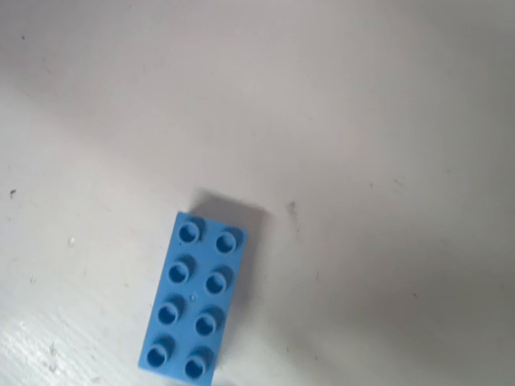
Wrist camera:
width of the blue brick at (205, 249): 3.0 centimetres
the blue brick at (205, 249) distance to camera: 13.8 centimetres
